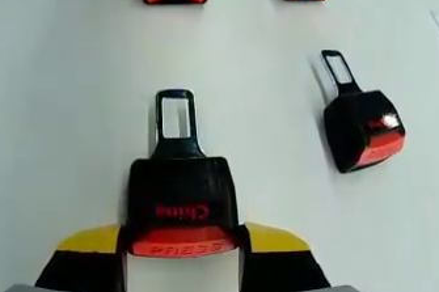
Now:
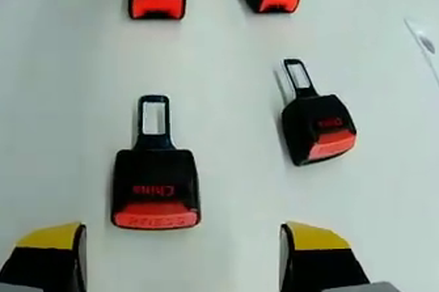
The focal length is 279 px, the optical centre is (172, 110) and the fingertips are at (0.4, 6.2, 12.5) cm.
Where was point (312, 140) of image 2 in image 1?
[363, 144]
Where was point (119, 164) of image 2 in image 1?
[135, 177]
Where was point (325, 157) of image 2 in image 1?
[374, 162]
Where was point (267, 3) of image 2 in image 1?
out of view
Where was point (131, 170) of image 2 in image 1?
[151, 187]
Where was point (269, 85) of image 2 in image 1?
[306, 79]
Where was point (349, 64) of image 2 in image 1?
[384, 58]
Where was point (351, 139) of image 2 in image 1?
[400, 141]
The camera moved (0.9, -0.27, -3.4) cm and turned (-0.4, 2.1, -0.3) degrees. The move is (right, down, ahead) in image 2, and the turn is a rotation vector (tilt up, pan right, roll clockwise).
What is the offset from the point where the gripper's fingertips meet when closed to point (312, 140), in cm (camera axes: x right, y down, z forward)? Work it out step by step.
Match in image 1: (363, 144)
Lens distortion: too large to triangulate
Depth: about 16.9 cm
Right of the camera: about 9.3 cm
Down from the camera: about 2.0 cm
From the fingertips = (right, down, depth) - fingertips = (9.3, 2.0, 16.9) - (0.4, 6.2, 12.5) = (8.9, -4.2, 4.4) cm
Is that point where the fingertips would close? no
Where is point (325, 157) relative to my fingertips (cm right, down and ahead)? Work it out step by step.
Match in image 1: (374, 162)
Lens distortion: too large to triangulate
Depth: about 17.9 cm
Right of the camera: about 11.1 cm
Down from the camera: about 3.5 cm
From the fingertips = (right, down, depth) - fingertips = (11.1, 3.5, 17.9) - (0.4, 6.2, 12.5) = (10.7, -2.7, 5.4) cm
Is that point where the fingertips would close? no
